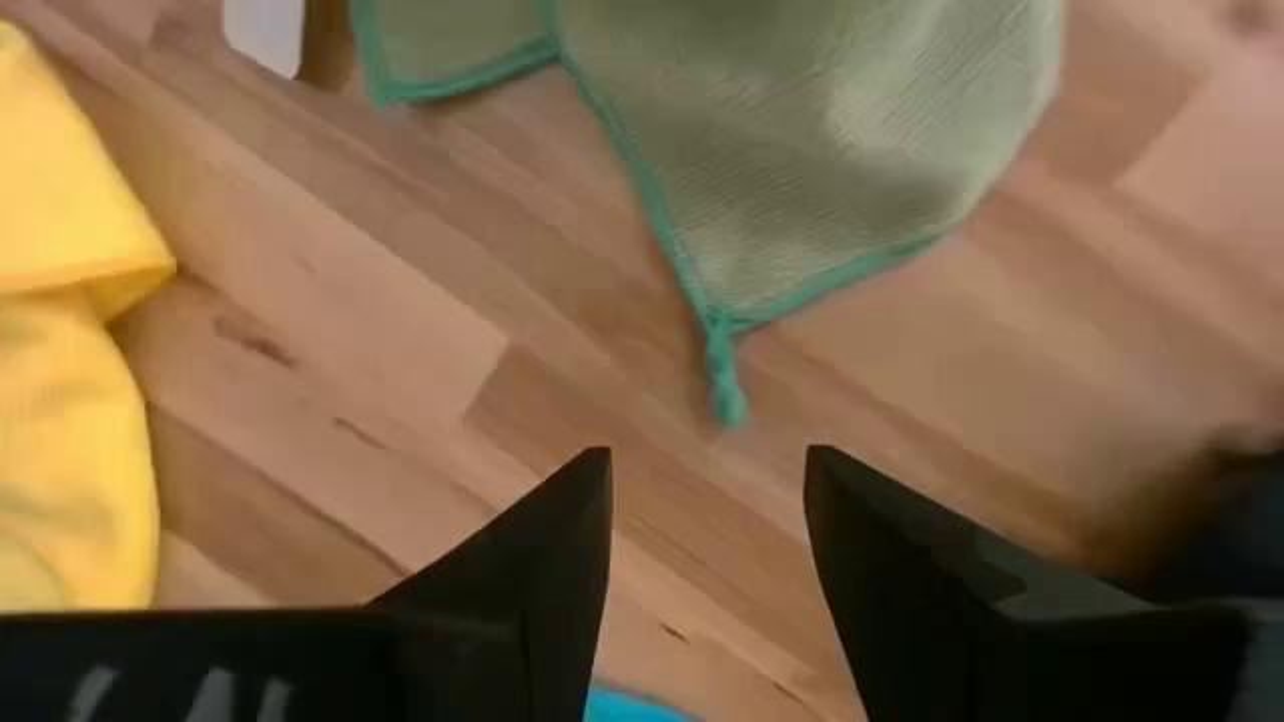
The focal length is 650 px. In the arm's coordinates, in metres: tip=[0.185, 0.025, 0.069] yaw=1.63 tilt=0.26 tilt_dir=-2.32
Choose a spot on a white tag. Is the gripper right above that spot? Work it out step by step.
White tag: at (263, 31)
Going straight down, the gripper lands at: (742, 376)
Offset right in the image ≈ -0.146 m
Offset up in the image ≈ 0.103 m
Image right, in the arm's axes = (cos(yaw), sin(yaw)) = (cos(1.63), sin(1.63)) = (-0.059, 0.998)
Image up, in the arm's axes = (-sin(yaw), cos(yaw)) = (-0.998, -0.059)
Move = offset right × image right + offset up × image up = -0.146 × (-0.059, 0.998) + 0.103 × (-0.998, -0.059) = (-0.094, -0.152) m
Goal = tip + move = (0.185, 0.025) + (-0.094, -0.152) = (0.091, -0.127) m
Distance to move = √((-0.094)² + (-0.152)²) = 0.179 m
Lined up (within 0.02 m)? 0.179 ≥ 0.02, so no
